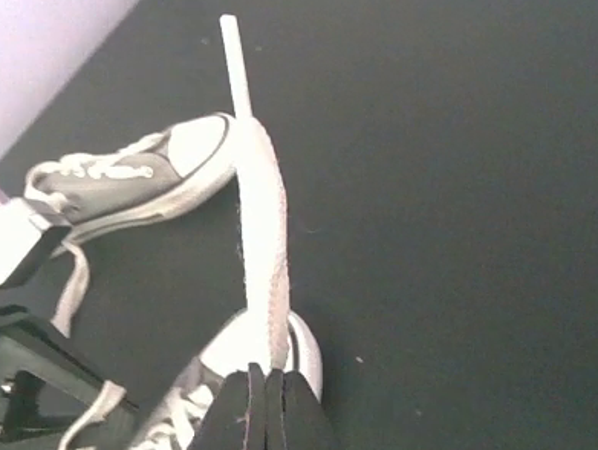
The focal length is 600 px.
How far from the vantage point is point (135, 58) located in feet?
2.274

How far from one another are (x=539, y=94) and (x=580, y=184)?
0.084 metres

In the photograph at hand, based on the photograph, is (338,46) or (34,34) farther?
(34,34)

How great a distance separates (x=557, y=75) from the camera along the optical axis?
0.429 m

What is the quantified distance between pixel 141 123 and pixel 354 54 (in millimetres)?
231

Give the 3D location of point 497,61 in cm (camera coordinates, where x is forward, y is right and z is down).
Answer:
(45.8, 15.0, -12.3)

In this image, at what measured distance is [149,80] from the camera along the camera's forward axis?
2.135ft

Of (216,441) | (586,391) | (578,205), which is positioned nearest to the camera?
(216,441)

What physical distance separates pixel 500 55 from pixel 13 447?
1.361ft

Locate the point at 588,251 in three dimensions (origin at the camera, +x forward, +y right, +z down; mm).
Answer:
(350, 162, 15)

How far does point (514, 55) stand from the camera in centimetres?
45.5

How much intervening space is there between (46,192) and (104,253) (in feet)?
0.236

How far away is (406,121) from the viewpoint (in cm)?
46.1

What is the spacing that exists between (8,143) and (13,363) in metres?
0.537

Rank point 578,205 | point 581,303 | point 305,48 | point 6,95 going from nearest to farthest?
point 581,303
point 578,205
point 305,48
point 6,95

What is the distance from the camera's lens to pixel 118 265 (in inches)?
19.52

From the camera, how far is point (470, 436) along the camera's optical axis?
12.54 inches

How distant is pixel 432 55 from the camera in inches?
19.30

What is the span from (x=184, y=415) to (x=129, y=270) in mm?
189

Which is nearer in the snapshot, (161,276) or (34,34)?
(161,276)

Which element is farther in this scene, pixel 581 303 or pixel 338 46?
pixel 338 46

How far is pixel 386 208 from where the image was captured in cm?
42.2

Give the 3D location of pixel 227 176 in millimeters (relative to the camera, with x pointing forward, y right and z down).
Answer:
(475, -58, -39)
